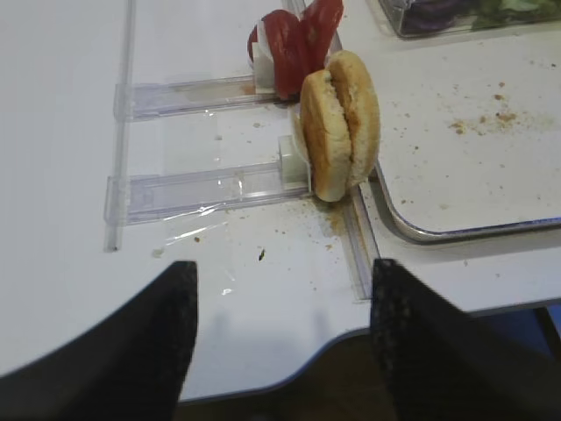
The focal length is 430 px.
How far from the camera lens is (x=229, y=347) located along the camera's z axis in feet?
0.872

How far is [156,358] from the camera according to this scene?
8.6 cm

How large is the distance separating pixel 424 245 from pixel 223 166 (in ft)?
0.532

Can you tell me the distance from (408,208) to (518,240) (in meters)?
0.077

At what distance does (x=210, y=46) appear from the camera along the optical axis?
1.381 ft

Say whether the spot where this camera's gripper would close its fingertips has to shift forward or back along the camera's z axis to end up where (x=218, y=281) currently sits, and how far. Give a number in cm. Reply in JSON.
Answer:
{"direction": "forward", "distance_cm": 16.8}

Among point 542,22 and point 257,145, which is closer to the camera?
point 257,145

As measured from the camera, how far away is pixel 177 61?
409 mm

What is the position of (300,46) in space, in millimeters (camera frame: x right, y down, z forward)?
(15, -114, 343)

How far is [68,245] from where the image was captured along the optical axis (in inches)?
12.01

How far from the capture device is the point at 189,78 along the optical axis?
1.299 feet

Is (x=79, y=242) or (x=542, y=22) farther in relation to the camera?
(x=542, y=22)

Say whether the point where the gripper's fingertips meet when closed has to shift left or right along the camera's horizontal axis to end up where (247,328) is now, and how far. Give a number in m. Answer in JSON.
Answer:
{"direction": "left", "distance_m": 0.022}

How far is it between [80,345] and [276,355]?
205 millimetres

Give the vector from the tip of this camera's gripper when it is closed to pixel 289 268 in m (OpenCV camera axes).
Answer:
(0.005, 0.026, 0.172)

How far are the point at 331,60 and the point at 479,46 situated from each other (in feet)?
0.696

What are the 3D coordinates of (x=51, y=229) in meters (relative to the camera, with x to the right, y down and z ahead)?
(-0.166, 0.028, 0.312)

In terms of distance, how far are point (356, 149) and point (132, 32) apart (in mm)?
296

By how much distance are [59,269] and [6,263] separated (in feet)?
0.124

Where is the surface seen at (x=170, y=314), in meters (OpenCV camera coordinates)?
(-0.024, 0.027, 0.094)

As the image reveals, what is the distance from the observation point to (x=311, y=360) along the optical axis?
0.858ft

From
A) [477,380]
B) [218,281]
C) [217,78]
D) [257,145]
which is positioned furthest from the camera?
[217,78]

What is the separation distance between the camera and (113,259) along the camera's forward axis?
299 mm

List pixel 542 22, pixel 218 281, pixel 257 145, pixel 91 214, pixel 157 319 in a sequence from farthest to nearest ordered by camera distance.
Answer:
pixel 542 22 → pixel 257 145 → pixel 91 214 → pixel 218 281 → pixel 157 319

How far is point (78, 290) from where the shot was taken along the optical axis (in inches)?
11.28

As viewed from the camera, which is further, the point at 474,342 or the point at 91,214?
the point at 91,214

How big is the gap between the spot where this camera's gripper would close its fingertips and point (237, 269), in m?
0.177
